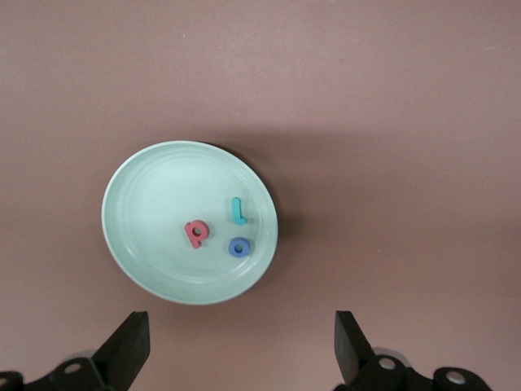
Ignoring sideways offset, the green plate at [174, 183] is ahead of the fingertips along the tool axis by 20 cm.
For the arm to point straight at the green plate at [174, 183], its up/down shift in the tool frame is 6 cm up.
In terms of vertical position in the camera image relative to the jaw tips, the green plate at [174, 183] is further up.
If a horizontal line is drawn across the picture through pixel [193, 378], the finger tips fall above it.
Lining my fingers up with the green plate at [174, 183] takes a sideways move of 9 cm to the left.
